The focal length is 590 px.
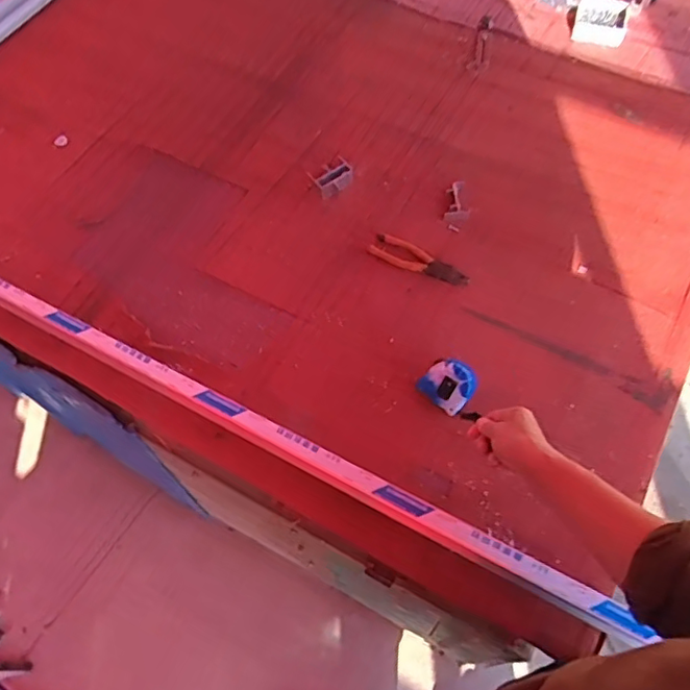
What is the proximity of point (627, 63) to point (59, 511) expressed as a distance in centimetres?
168.1

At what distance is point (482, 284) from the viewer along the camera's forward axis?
94.2 centimetres

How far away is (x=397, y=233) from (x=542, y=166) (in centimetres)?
27.3

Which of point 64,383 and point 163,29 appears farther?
point 163,29

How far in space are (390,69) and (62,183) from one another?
0.660 metres

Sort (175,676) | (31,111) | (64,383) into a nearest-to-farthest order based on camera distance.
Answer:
(64,383), (31,111), (175,676)

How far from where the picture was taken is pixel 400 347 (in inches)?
35.50

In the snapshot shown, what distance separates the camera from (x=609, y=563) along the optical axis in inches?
21.29

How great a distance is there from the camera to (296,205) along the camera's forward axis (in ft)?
3.432

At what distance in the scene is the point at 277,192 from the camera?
1048 millimetres

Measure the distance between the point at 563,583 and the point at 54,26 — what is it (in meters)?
1.343

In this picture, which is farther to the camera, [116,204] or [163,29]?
[163,29]

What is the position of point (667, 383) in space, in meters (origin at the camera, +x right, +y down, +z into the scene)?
(0.453, 0.053, 0.833)

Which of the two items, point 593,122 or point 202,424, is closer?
point 202,424

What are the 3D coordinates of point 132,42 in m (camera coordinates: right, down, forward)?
(-0.414, -0.592, 1.159)

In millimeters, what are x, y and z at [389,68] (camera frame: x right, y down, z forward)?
(88, -548, 1175)

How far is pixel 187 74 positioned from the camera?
1.234m

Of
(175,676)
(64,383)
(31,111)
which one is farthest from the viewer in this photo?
(175,676)

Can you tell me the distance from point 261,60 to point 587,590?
1.129 metres

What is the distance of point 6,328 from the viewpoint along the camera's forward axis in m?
0.975

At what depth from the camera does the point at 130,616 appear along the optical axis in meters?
1.459

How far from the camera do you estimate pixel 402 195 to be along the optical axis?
1.058m

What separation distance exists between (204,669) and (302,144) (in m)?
1.197
